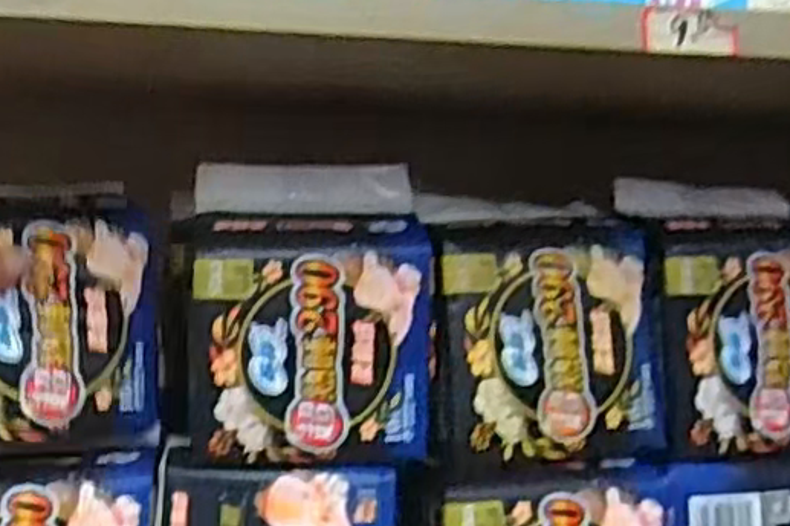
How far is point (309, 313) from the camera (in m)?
0.413
